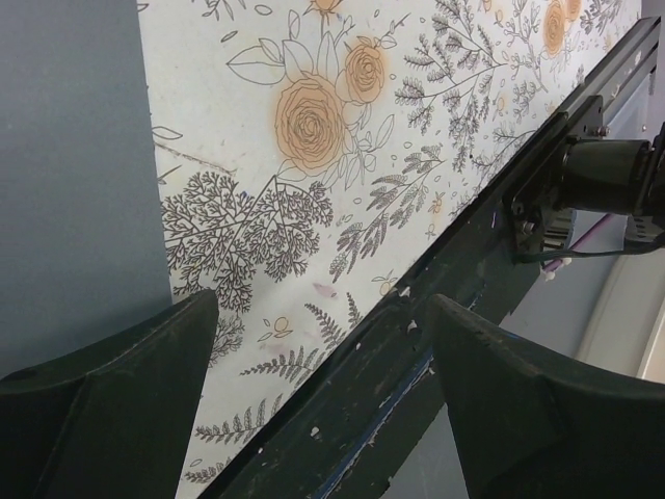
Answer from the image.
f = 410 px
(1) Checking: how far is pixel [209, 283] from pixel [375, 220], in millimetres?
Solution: Approximately 98 mm.
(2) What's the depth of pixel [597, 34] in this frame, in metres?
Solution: Approximately 0.38 m.
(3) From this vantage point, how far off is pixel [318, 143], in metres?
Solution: Approximately 0.18 m.
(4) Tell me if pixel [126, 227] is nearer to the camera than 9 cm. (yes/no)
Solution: No.
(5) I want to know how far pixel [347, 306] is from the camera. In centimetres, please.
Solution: Approximately 22 cm.
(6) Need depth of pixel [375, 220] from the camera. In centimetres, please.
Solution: Approximately 22 cm.
